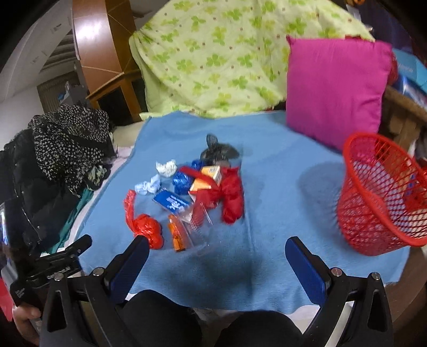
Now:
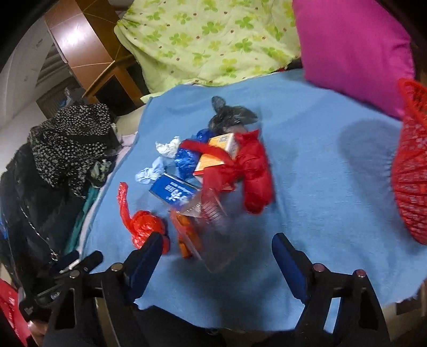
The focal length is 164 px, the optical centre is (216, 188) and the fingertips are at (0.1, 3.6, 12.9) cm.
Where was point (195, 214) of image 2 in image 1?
[188, 220]
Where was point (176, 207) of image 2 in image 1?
[174, 214]
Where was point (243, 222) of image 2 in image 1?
[220, 229]
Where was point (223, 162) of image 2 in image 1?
[211, 187]
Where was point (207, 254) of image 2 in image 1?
[193, 249]
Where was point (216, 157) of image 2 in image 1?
[206, 182]
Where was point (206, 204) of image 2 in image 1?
[196, 214]
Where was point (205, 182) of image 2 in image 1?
[198, 199]
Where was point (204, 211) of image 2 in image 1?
[194, 219]
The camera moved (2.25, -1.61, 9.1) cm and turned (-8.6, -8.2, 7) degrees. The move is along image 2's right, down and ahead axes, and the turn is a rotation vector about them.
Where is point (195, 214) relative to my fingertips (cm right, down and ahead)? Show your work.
Match in image 1: (188, 220)
Lens distortion: too large to triangulate
Estimated depth ~ 20.7 cm
Right of the camera = (x - centre x) * depth / focal length = (195 - 216) * 20.7 / 164 = -2.7 cm
Down from the camera = (y - centre y) * depth / focal length = (214 - 188) * 20.7 / 164 = 3.3 cm
From the fingertips = (right, down, depth) - fingertips = (-2.7, 3.3, 20.7) - (0.1, 3.6, 12.9) = (-2.8, -0.3, 7.8) cm
Between the fingers? no
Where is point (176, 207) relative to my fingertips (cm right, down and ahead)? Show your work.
Match in image 1: (174, 214)
Lens distortion: small
Corrected for the turn = (174, 214) rotated by (8.6, 8.2, -7) degrees = (201, 192)
Disparity in x = 201 - 176 = 25 px
Pixels from centre = 201 - 216 = -15 px
Depth = (focal length * move right - pixels from centre * move ahead) / disparity = (164 * 2.25 - (-15) * 9.1) / 25 = (369 - (-136.5)) / 25 = 505.5 / 25 = 20.2 cm
Right of the camera ~ -5.1 cm
Down from the camera ~ 2.5 cm
From the fingertips = (right, down, depth) - fingertips = (-5.1, 2.5, 20.2) - (0.1, 3.6, 12.9) = (-5.2, -1.1, 7.3) cm
Between the fingers? no
